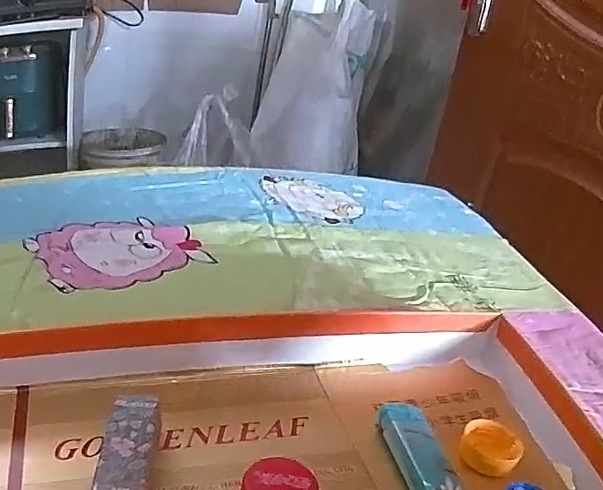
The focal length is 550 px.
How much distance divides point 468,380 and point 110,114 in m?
1.83

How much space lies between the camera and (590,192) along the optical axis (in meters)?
0.71

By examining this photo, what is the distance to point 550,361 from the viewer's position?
1.114 ft

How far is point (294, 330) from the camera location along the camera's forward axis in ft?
0.88

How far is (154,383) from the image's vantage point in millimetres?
250

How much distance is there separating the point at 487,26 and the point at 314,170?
632 millimetres

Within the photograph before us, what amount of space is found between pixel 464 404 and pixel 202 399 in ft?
0.45

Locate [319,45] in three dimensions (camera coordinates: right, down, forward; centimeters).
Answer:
(4.8, -53.3, 138.4)

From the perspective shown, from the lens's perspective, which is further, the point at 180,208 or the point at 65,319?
the point at 180,208

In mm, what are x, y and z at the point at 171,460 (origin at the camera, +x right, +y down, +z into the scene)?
(-54, 87, 209)

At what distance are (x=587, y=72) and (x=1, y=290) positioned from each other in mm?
771

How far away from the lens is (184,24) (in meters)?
1.84

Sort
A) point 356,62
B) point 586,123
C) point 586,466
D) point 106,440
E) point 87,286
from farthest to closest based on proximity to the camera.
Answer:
point 356,62 > point 586,123 > point 87,286 > point 586,466 > point 106,440

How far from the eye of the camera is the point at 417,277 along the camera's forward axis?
0.41 m

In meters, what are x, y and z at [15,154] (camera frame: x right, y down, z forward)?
(-0.828, -0.321, 1.473)

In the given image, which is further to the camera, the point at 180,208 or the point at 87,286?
the point at 180,208

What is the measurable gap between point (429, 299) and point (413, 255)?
2.70 inches

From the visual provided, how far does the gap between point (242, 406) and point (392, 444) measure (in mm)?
72

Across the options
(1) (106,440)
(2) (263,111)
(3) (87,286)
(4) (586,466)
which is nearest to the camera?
(1) (106,440)

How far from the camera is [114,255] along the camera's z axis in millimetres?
364

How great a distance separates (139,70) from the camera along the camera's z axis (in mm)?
1832

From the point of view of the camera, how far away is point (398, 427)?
0.23 meters

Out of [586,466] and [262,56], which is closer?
[586,466]
